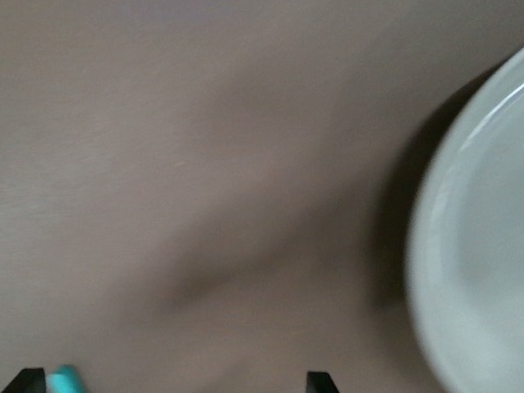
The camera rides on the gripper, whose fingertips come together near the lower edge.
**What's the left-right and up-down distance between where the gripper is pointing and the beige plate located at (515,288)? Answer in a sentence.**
You'd go 14.9 centimetres to the right and 2.5 centimetres up.

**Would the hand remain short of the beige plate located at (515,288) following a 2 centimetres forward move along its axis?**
Yes

